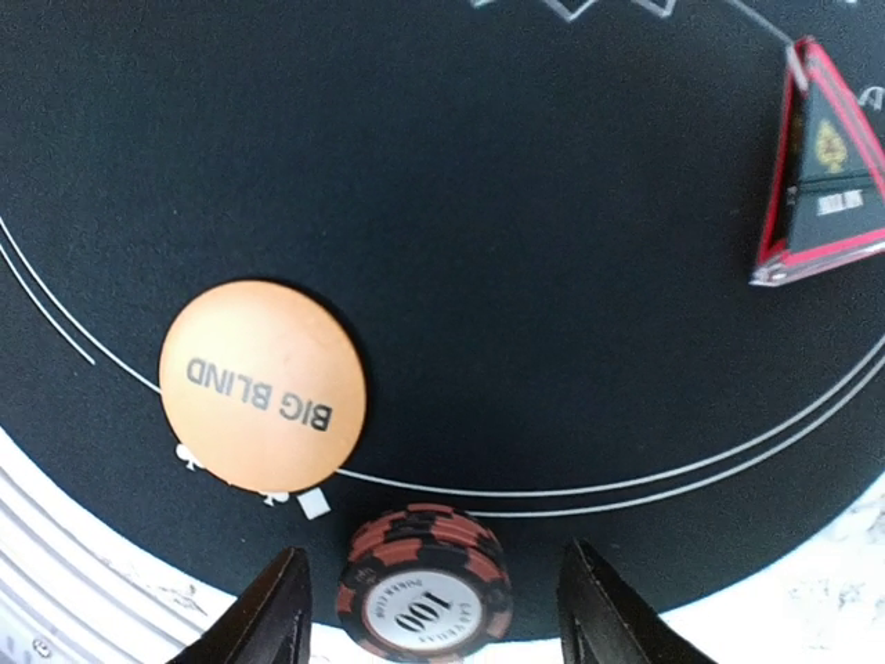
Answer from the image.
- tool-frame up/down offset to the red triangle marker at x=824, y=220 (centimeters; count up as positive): 7.3
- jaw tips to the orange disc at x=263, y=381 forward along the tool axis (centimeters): 2.2
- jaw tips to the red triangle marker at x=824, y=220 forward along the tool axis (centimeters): 3.1
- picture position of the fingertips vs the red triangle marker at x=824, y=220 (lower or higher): lower
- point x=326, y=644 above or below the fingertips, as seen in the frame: below
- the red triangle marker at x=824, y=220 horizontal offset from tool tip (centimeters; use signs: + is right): 9.9
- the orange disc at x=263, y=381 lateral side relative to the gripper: left
